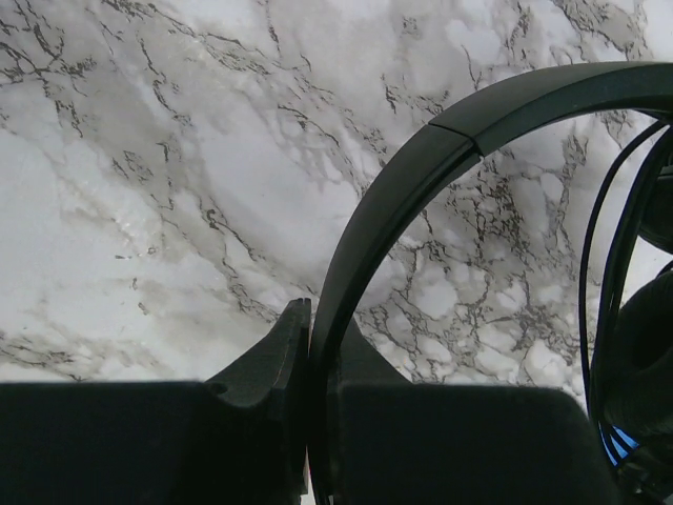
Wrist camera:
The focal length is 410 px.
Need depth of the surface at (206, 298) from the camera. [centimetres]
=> The camera is separated from the surface at (206, 298) by 19.3 centimetres.
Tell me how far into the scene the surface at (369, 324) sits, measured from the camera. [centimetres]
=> The depth at the surface at (369, 324) is 21.5 centimetres.
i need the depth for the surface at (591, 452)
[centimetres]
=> The surface at (591, 452) has a depth from the camera of 3.0 centimetres.
